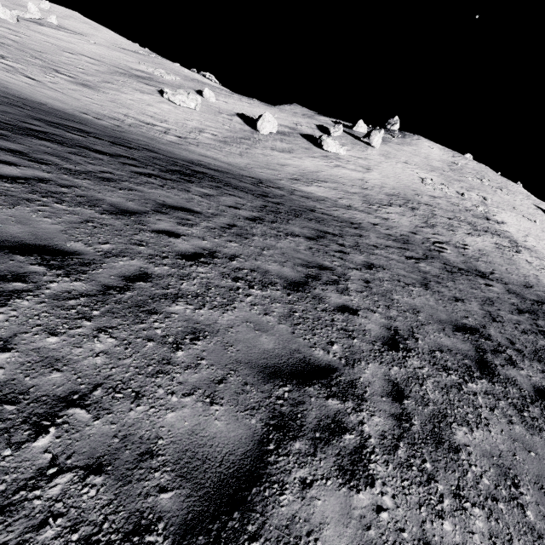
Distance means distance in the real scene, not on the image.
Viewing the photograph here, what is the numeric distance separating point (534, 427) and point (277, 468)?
14.9 feet

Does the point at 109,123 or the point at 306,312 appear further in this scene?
the point at 109,123

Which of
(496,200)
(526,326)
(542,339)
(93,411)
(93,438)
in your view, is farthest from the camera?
(496,200)

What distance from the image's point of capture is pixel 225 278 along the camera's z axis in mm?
5027

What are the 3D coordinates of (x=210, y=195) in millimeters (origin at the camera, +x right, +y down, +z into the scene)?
(-2271, -2835, 10023)

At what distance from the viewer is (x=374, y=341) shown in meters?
4.89

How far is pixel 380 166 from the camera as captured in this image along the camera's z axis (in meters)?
33.9

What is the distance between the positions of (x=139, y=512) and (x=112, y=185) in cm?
759

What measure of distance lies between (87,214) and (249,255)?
335 cm

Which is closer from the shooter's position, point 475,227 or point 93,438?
point 93,438

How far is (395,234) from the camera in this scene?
52.3 feet

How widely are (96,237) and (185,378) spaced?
10.8ft

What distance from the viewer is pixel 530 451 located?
3.74 m

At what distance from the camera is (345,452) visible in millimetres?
2752

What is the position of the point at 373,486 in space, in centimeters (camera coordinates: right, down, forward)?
(94, 200, 255)

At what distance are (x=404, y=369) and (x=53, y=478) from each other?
4.48 m

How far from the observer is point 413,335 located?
5668 mm

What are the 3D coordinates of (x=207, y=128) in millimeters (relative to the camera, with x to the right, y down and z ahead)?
(-6313, -13987, 26406)

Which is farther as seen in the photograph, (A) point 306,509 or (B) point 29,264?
(B) point 29,264

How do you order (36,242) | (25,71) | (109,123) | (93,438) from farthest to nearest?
(25,71) → (109,123) → (36,242) → (93,438)

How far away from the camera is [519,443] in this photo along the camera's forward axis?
3.84 metres

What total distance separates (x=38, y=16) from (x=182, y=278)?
2187 inches

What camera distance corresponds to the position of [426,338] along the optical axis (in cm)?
574
